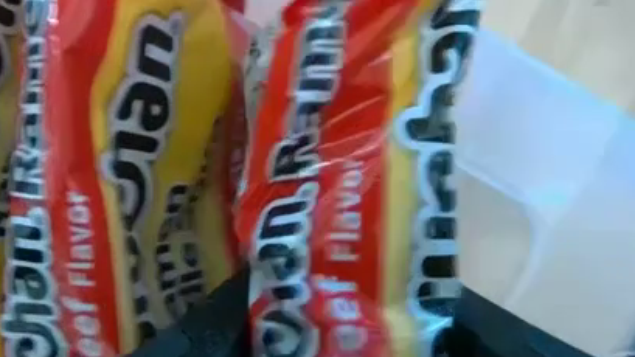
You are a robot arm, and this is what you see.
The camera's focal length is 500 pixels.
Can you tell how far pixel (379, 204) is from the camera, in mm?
It's about 73 mm away.

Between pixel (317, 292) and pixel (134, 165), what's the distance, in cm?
Roughly 4.0 cm.

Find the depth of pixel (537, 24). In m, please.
The depth is 0.196 m.

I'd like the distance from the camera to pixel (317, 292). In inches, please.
Approximately 2.8 in.

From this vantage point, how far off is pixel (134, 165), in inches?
It's about 3.4 in away.

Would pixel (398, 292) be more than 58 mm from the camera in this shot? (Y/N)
Y.

